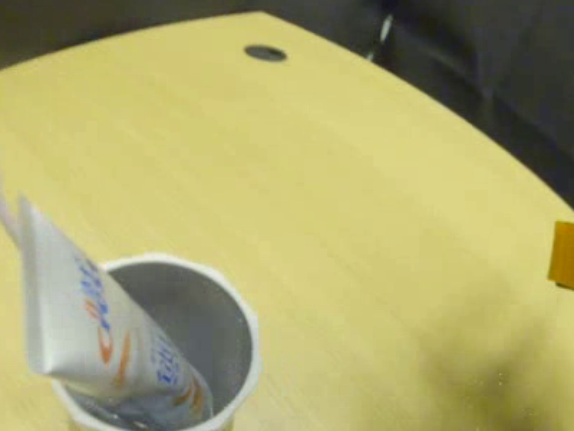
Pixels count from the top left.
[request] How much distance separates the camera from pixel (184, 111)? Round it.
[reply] About 37 centimeters.
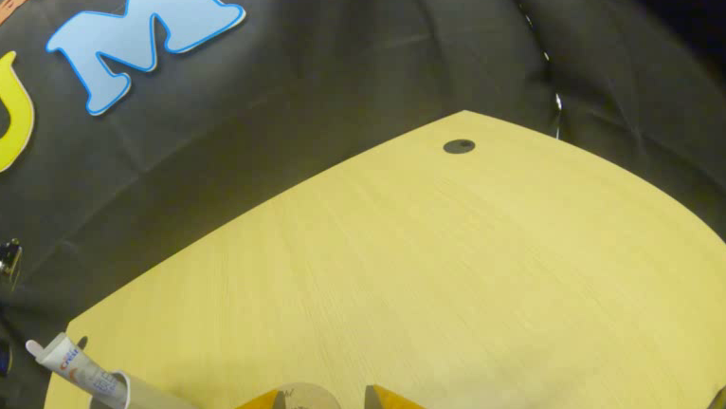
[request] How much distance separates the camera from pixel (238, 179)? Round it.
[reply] About 56 centimeters.
